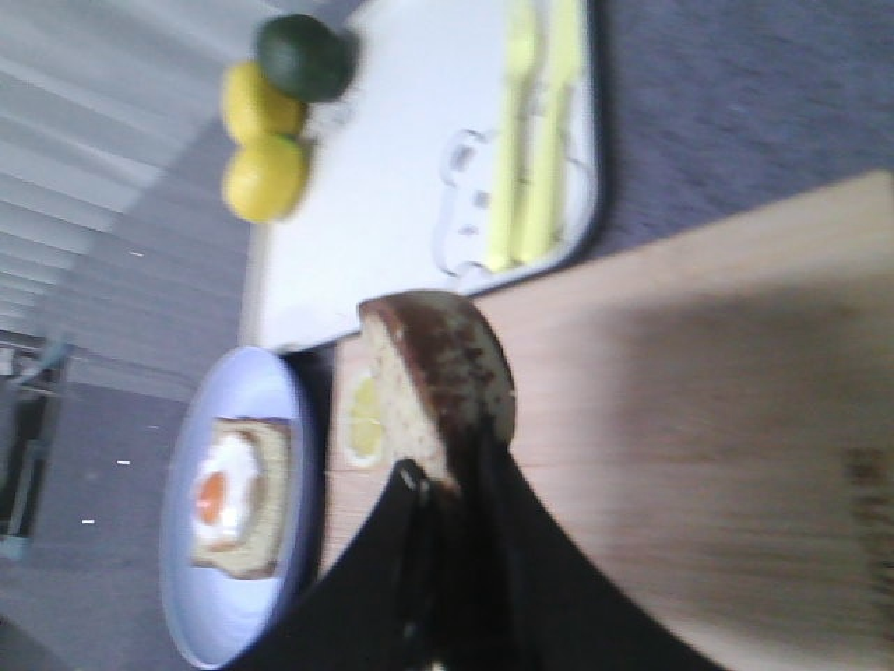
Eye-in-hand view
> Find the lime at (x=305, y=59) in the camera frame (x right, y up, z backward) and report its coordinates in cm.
(-10.5, 19.9, -53.0)
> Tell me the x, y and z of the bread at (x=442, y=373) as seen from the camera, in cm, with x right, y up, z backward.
(0.0, -0.9, -10.9)
